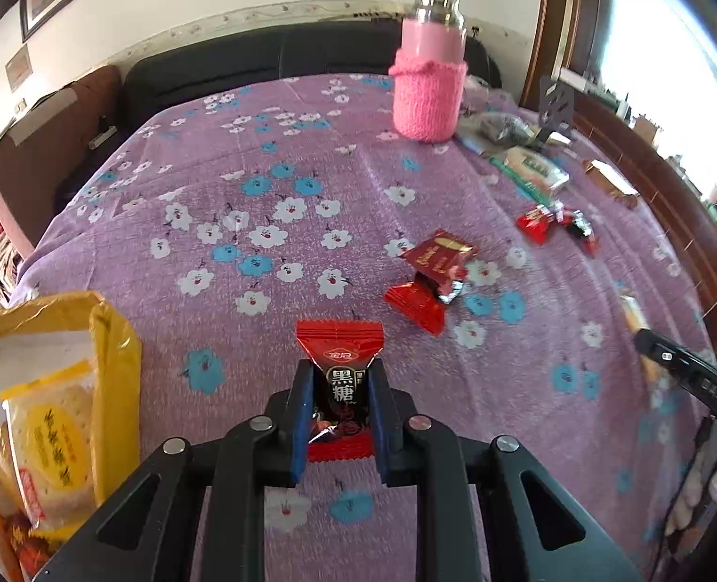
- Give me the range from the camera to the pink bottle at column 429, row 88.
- Around 24.1 cm
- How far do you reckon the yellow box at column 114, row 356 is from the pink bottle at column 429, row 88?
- Around 34.3 cm
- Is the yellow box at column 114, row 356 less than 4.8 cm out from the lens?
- No
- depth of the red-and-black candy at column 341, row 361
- Around 11.4 cm
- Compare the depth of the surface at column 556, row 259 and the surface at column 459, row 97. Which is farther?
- The surface at column 459, row 97
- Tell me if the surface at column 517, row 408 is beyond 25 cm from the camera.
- No
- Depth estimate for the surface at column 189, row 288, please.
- Around 16.9 cm
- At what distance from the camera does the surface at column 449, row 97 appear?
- Around 24.9 cm
